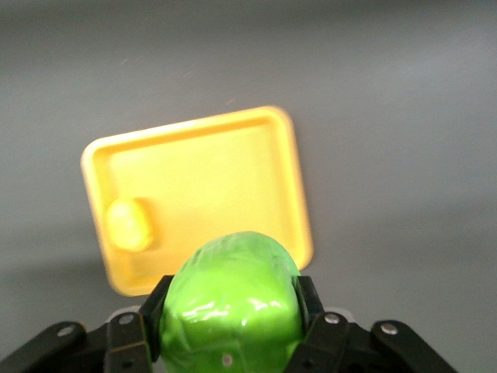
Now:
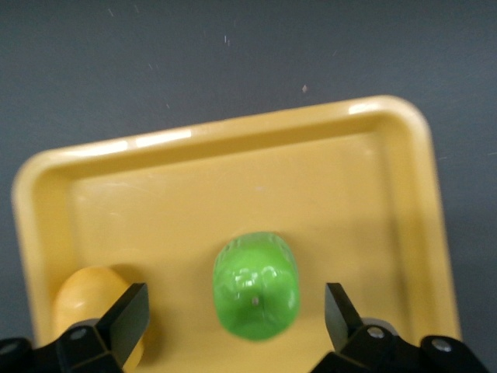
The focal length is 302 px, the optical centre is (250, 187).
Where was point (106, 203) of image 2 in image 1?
[129, 166]
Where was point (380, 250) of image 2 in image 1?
[275, 188]
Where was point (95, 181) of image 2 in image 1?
[123, 154]
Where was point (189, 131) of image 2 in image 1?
[169, 128]
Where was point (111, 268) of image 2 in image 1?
[135, 199]
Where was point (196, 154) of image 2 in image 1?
[174, 138]
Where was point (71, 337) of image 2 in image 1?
on the gripper
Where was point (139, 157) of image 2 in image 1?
[145, 141]
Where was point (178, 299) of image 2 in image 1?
[170, 215]
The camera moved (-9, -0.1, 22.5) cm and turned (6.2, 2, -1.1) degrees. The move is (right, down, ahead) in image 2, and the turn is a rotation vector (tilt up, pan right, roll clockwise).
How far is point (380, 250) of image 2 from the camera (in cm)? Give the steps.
In image 1: (275, 188)
Lens distortion: small
Corrected for the turn = (275, 188) rotated by (-6.2, -2, 1.1) degrees = (264, 221)
Parallax in x = 264 - 380 = -116 px
Pixels from centre = 264 - 250 = 14 px
Depth = (focal length * move right - pixels from centre * move ahead) / parallax = (302 * (-9) - 14 * 22.5) / (-116) = (-2718 - 315) / (-116) = -3033 / (-116) = 26.1 cm
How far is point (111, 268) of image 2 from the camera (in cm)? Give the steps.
In image 1: (135, 199)
Lens distortion: small
Corrected for the turn = (135, 199) rotated by (-6.2, -2, 1.1) degrees = (121, 230)
Parallax in y = 230 - 268 = -38 px
Pixels from centre = 230 - 187 = 43 px
Depth = (focal length * move down - pixels from centre * move ahead) / parallax = (302 * (-0.1) - 43 * 22.5) / (-38) = (-30.2 - 967.5) / (-38) = -997.7 / (-38) = 26.3 cm
